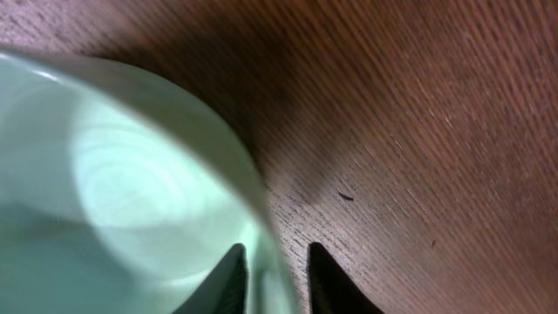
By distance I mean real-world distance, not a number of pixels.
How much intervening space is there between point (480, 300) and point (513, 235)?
0.040m

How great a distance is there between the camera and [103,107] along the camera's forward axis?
0.081 m

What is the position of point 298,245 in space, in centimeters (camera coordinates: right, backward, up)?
(0.8, -11.5, -3.6)

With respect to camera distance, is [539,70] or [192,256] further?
[192,256]

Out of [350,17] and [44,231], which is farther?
[44,231]

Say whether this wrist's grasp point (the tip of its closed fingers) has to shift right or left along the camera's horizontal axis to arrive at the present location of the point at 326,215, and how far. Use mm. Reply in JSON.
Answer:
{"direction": "right", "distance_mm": 19}

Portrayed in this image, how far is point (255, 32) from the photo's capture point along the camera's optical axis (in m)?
0.079

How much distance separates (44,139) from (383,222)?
0.394ft

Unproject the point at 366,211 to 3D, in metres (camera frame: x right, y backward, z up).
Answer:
(0.033, -0.107, -0.020)

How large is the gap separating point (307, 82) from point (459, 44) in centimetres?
4.4

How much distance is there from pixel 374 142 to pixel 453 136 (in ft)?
0.085

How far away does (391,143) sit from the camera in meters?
0.094

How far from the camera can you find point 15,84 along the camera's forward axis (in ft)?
0.261

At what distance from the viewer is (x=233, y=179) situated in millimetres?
91

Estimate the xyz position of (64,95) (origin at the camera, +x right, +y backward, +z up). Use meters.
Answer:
(-0.061, -0.080, 0.018)

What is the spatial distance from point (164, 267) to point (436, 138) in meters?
0.112

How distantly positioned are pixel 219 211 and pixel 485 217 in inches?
3.94

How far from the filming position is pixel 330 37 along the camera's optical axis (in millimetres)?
79

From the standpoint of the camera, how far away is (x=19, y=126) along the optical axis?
8.6 centimetres

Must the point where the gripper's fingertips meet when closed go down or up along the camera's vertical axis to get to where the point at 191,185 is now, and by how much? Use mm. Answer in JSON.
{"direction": "up", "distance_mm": 25}

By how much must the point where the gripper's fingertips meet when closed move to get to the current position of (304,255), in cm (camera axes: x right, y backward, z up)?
(1.1, -2.2, -0.7)

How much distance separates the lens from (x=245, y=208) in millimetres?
97

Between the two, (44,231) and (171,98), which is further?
(44,231)

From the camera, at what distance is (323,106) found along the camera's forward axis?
0.290 ft

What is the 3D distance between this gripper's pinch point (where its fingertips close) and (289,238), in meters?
0.019
